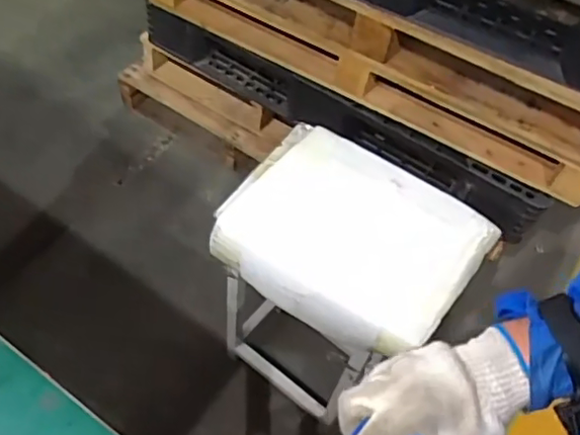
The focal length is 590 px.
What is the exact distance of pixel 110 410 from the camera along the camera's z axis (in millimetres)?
1321

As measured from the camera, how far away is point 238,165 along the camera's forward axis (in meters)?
1.643

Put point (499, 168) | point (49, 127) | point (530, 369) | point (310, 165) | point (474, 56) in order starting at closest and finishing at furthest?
point (530, 369) → point (310, 165) → point (474, 56) → point (499, 168) → point (49, 127)

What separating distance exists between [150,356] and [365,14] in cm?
90.4

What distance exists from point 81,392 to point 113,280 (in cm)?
27.3

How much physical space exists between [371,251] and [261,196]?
19.4 cm

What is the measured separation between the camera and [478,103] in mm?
1161

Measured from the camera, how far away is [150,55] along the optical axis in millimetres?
1628

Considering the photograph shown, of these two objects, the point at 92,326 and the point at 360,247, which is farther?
the point at 92,326

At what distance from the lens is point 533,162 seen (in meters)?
1.208

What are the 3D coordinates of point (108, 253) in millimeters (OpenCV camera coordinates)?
(-454, 90, 1474)

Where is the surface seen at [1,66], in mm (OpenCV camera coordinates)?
(-821, -431, 1667)

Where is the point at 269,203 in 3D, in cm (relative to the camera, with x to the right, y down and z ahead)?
(-3.1, -2.1, 90.9)

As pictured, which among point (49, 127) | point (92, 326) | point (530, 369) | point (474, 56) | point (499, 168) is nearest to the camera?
point (530, 369)

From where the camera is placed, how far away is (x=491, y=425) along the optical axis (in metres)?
0.460

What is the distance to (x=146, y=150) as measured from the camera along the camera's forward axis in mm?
1701

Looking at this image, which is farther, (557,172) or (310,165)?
(557,172)

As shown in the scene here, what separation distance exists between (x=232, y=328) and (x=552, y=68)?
0.817m

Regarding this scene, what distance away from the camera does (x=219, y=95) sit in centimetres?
158.6

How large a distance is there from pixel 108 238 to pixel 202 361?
1.273 feet

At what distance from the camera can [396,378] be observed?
0.481 metres

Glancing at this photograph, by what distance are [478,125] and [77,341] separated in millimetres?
1006

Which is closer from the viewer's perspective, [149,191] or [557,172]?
[557,172]
